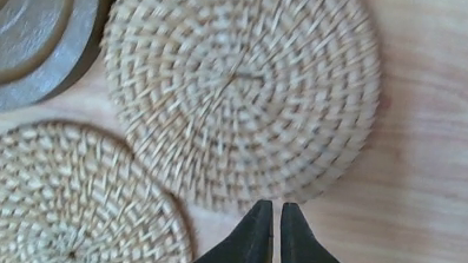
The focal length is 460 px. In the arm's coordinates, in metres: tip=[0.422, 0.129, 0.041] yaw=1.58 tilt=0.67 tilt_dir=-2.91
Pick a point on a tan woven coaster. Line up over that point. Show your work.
Tan woven coaster: at (243, 65)
Going straight down, the gripper lands at: (287, 195)
Gap right in the picture ≈ -0.015 m
Gap up in the picture ≈ 0.047 m
Picture right, in the arm's axes = (cos(yaw), sin(yaw)) = (cos(1.58), sin(1.58)) = (-0.009, 1.000)
Picture up, in the arm's axes = (-sin(yaw), cos(yaw)) = (-1.000, -0.009)
Move = gap right × picture right + gap up × picture up = -0.015 × (-0.009, 1.000) + 0.047 × (-1.000, -0.009) = (-0.047, -0.015) m
Target = tip + move = (0.422, 0.129) + (-0.047, -0.015) = (0.375, 0.114) m
Distance to move = √((-0.047)² + (-0.015)²) = 0.049 m
Already lined up (within 0.02 m)? 0.049 ≥ 0.02, so no
